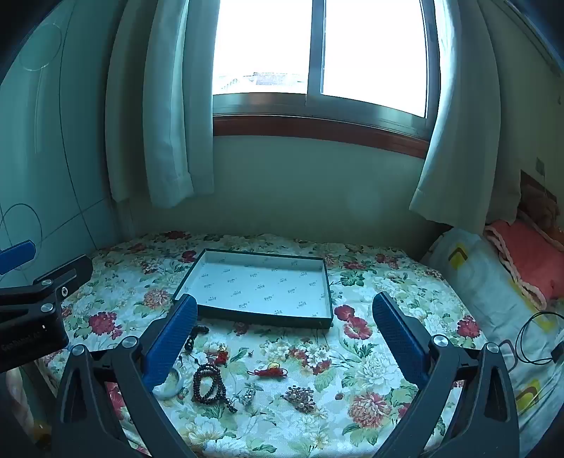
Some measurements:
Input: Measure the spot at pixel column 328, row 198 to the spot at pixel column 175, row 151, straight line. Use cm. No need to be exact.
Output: 54 centimetres
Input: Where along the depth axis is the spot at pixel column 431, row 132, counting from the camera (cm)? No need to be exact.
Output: 70 centimetres
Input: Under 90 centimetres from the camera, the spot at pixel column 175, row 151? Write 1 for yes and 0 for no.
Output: 1
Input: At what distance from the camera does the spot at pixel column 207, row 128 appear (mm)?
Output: 584 millimetres
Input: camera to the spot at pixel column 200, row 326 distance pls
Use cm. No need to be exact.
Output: 38 centimetres
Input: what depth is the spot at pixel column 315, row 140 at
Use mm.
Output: 674 millimetres
